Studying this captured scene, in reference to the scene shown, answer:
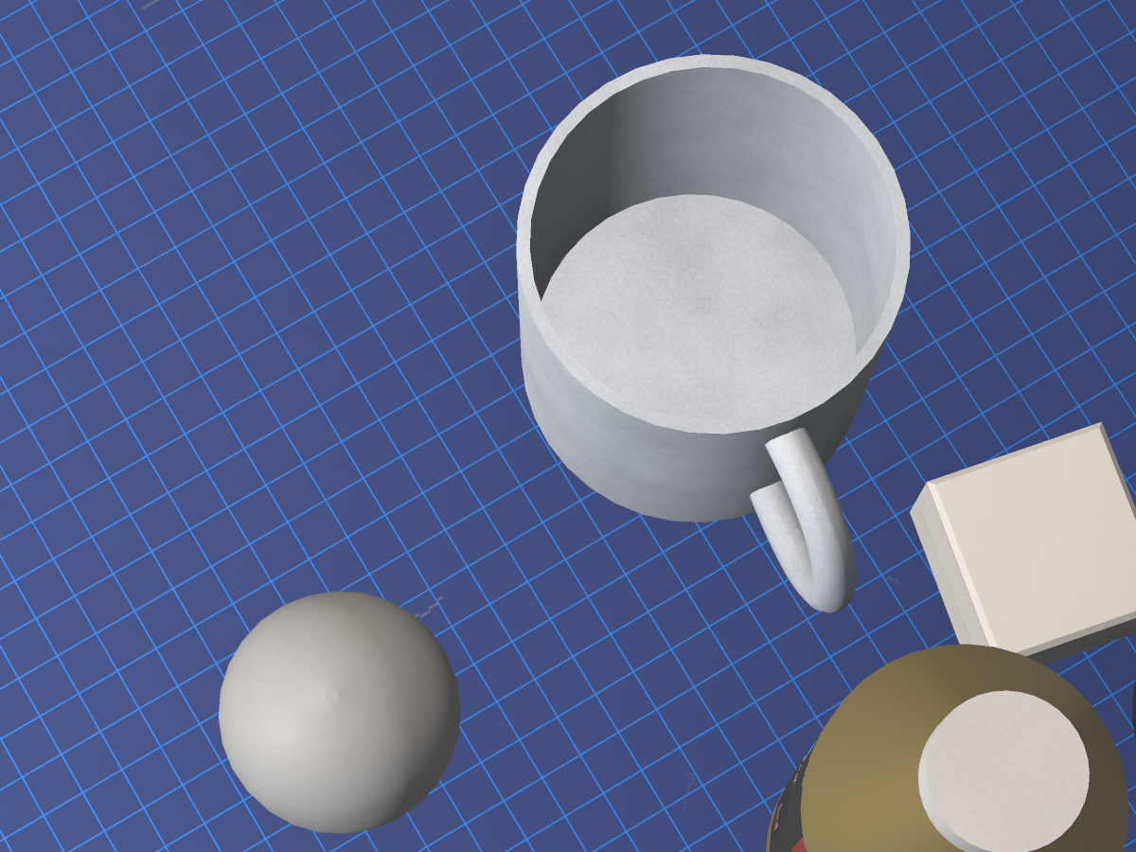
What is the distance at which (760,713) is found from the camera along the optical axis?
0.762 meters

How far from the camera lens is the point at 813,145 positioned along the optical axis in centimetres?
72.0

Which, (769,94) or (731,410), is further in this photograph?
(731,410)

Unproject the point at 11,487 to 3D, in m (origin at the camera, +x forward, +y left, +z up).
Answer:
(0.774, 0.138, -0.015)

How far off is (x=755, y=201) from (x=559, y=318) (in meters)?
0.058

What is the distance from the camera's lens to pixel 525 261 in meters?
0.683

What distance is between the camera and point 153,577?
2.524ft

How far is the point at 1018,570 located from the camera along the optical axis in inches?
28.73

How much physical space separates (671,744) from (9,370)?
0.623 ft

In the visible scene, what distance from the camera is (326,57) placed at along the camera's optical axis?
2.622 ft

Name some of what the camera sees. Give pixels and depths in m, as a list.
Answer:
- bottle (957, 764): 0.573 m
- ball (340, 712): 0.705 m

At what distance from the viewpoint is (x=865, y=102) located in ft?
2.615

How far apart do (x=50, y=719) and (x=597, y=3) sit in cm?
22.9

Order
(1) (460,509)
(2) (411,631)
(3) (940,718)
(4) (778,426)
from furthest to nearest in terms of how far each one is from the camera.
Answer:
(1) (460,509) → (2) (411,631) → (4) (778,426) → (3) (940,718)

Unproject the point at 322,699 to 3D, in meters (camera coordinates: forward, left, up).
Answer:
(0.706, 0.056, -0.062)

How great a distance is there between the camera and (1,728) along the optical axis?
0.761 metres

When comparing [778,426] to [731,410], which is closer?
[778,426]

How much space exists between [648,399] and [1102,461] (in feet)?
0.374
